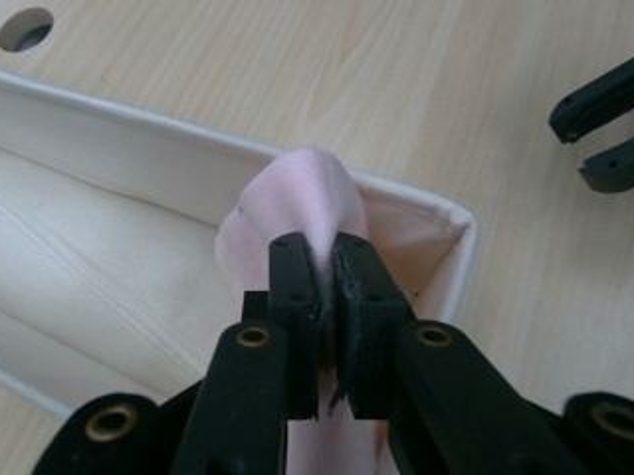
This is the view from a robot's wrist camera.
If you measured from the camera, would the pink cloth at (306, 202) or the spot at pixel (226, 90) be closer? pink cloth at (306, 202)
